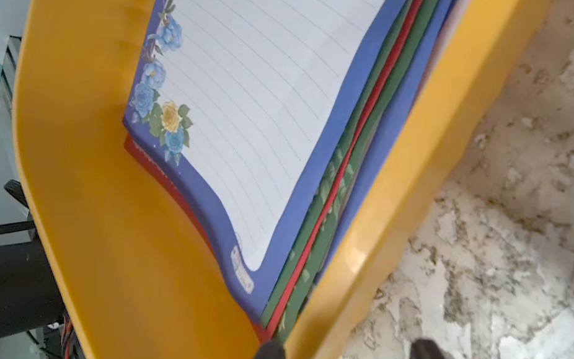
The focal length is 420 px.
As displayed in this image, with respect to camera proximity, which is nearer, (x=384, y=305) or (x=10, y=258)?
(x=384, y=305)

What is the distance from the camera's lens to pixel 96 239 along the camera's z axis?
224 millimetres

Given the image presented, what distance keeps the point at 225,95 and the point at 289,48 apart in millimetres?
50

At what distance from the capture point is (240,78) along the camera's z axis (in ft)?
0.67

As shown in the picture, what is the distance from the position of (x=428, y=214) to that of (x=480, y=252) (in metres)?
0.02

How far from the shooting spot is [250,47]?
0.20m

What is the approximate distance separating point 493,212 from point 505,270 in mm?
18

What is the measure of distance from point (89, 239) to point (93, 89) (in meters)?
0.09

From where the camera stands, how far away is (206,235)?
22.6 cm

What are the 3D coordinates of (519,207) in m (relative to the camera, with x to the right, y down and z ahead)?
(0.078, 0.009, 0.133)

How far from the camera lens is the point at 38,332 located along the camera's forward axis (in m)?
0.43

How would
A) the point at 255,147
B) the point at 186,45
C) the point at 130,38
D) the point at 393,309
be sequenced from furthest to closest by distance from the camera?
the point at 130,38, the point at 186,45, the point at 255,147, the point at 393,309

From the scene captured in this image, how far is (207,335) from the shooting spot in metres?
0.20

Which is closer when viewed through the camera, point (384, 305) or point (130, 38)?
point (384, 305)

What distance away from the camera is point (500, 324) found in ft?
0.46

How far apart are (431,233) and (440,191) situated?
15mm

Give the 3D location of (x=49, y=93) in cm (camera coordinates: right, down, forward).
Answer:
(-13.6, -4.8, 25.7)

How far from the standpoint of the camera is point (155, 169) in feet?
0.86

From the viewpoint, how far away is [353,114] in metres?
0.16

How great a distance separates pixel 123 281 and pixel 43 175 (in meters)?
0.09

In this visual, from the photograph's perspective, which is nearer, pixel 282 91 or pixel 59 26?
pixel 282 91

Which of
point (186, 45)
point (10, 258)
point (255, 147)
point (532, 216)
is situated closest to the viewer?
point (532, 216)

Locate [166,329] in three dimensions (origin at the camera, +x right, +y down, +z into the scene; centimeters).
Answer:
(-5.1, 6.0, 19.7)
